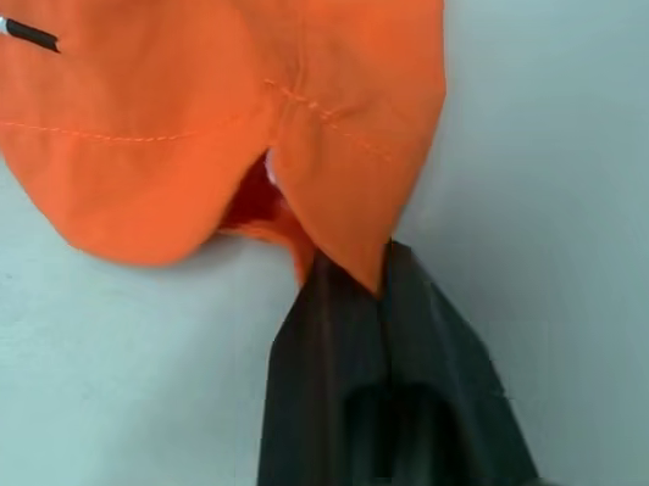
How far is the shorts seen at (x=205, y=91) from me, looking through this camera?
It's about 3.7 in away.
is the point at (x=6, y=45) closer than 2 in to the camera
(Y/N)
N
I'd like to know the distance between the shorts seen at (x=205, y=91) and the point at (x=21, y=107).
~1.6 in
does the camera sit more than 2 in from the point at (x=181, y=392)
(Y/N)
Y
